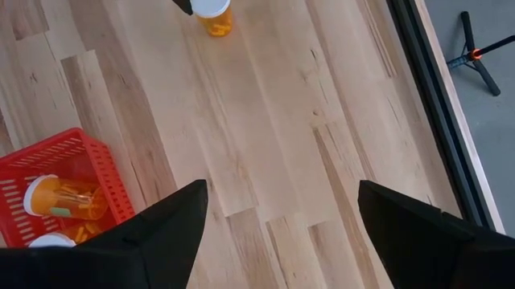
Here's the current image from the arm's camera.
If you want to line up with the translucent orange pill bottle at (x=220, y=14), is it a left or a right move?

left

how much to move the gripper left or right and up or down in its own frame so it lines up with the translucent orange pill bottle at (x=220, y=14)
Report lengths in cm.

left 5.4 centimeters, then up 8.8 centimeters

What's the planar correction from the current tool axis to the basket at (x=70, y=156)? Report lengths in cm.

left 24.2 centimeters, then down 6.7 centimeters

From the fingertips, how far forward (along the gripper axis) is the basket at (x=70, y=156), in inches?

7.6 inches

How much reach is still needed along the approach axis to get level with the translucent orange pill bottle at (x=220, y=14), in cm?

20.9 centimeters

